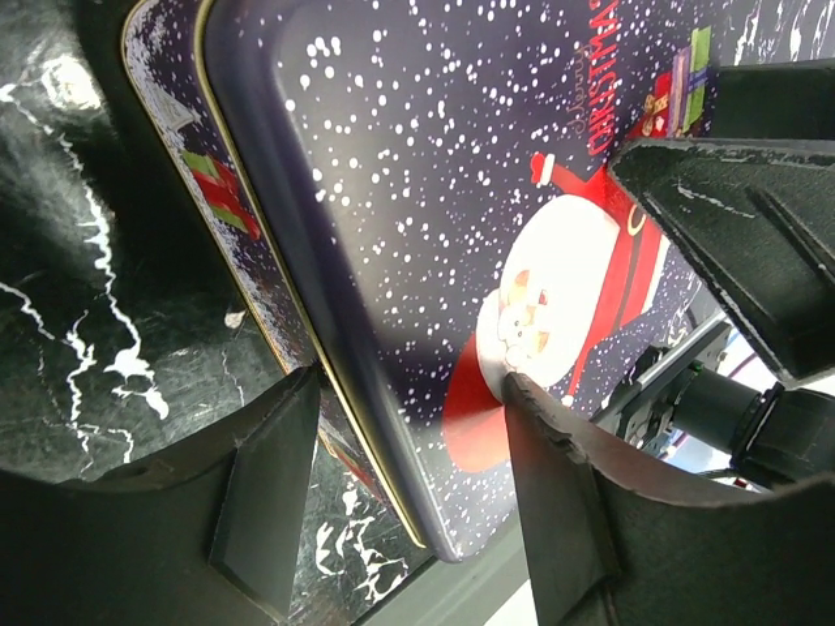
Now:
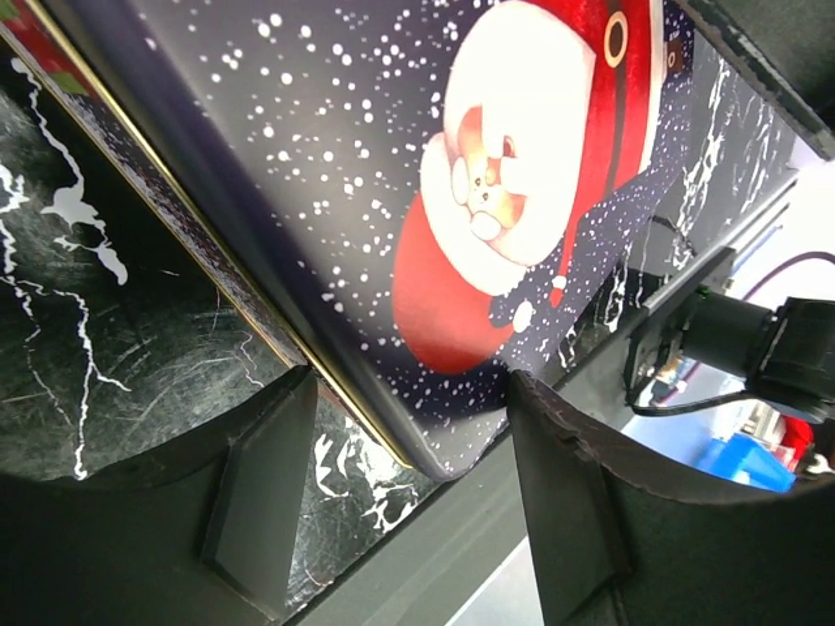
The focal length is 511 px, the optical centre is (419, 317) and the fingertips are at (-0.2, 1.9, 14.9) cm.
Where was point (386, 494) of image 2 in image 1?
[379, 569]
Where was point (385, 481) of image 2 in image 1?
[379, 557]
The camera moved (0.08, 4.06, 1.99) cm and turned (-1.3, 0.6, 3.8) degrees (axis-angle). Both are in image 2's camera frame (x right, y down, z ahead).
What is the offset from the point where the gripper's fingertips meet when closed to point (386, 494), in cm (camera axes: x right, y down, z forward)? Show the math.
In image 1: (379, 569)
Lens distortion: small
With the camera's turn undone = (379, 569) rotated by (1.3, -0.6, -3.8) degrees = (390, 557)
Shift in y = 557 - 494 = 63 px
Pixels from centre = 557 - 317 = 240 px
Depth = (focal length × move down - pixels from centre × move ahead) / shift = (511 × 4.06 - 240 × 1.99) / 63 = (2074.66 - 477.6) / 63 = 1597.06 / 63 = 25.4 cm
Right of the camera = (x - centre x) × depth / focal length = (386 - 419) × 25.4 / 511 = -1.6 cm
Down from the camera = (y - centre y) × depth / focal length = (494 - 317) × 25.4 / 511 = 8.8 cm
From the fingertips = (right, down, depth) - fingertips = (-1.6, 8.8, 25.4) - (-0.2, 1.9, 14.9) = (-1.4, 6.9, 10.5) cm
Would closing now pinch that exact spot? no
